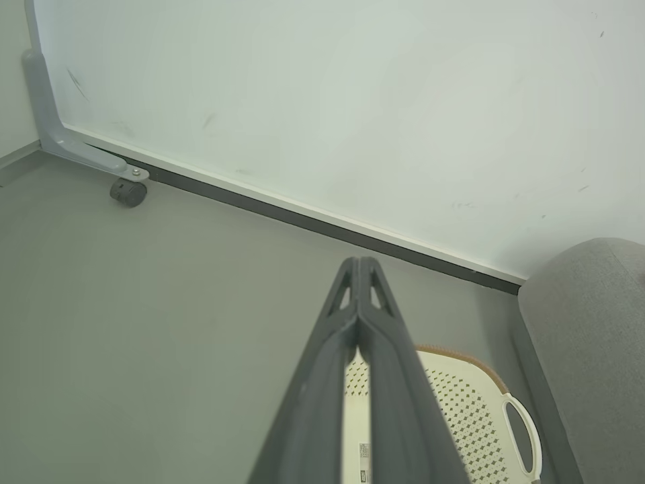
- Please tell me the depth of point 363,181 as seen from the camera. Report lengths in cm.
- 70.8 cm, roughly.
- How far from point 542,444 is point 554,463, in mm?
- About 38 mm, straight-line.
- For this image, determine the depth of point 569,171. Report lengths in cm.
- Around 62.6 cm.
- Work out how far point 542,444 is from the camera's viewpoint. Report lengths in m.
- Roughly 0.537 m from the viewpoint.
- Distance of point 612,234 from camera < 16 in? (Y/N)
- N
